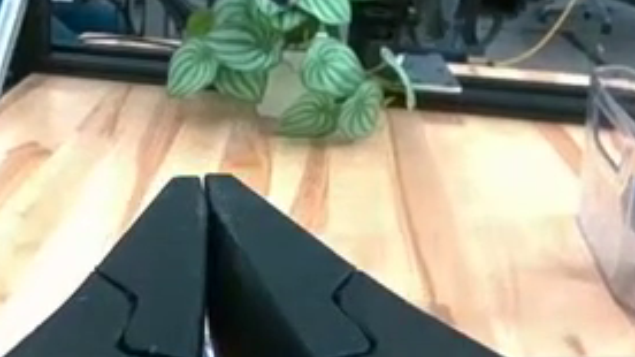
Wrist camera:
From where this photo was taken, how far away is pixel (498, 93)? 32.0 in
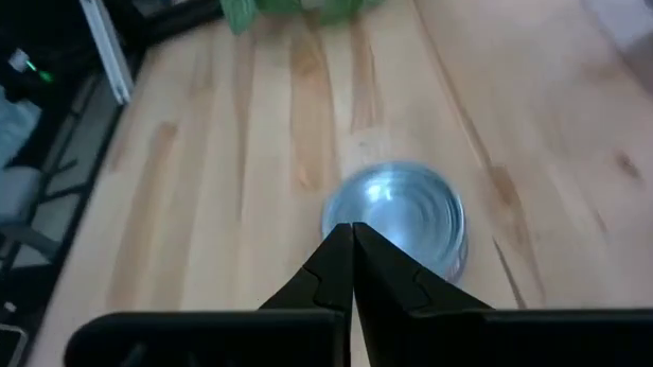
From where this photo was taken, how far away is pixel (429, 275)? 2.8 in
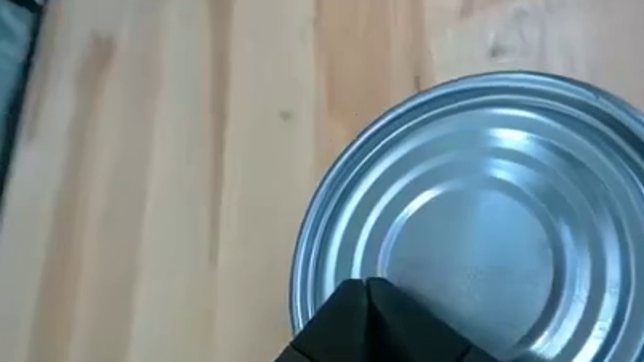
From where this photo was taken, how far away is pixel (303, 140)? 6.4 in
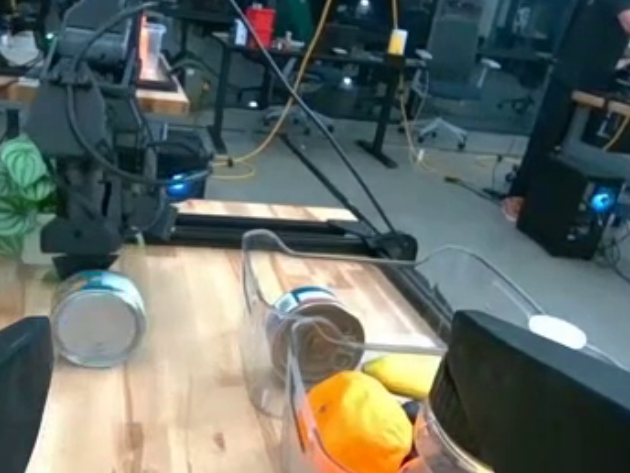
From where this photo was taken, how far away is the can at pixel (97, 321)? 19.7 in
